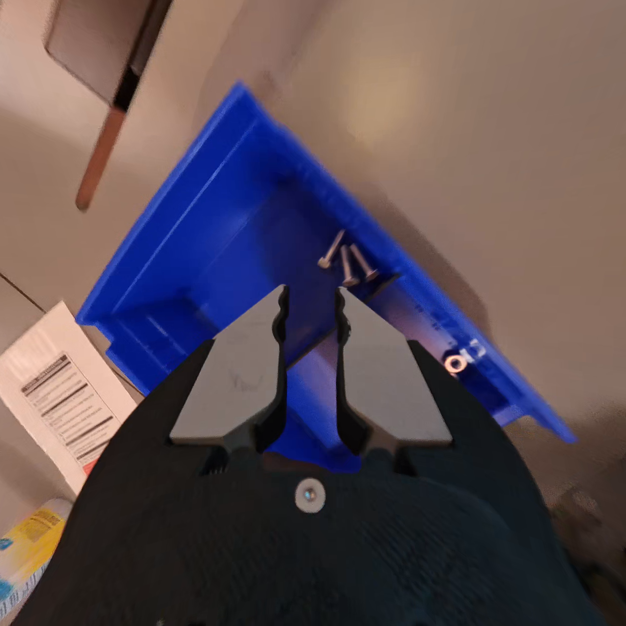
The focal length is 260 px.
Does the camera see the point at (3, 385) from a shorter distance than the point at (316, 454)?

no

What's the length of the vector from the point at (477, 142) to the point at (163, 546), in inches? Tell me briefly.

Roughly 11 in in a straight line.

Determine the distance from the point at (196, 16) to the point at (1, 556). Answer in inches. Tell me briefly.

Just about 27 in.

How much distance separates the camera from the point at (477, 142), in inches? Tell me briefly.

Estimated at 8 in.

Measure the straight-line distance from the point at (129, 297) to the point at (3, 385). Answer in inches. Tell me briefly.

15 in

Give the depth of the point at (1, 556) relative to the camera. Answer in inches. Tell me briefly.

14 in.

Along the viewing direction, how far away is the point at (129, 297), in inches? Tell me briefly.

9 in from the camera.

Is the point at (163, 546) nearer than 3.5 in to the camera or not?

yes

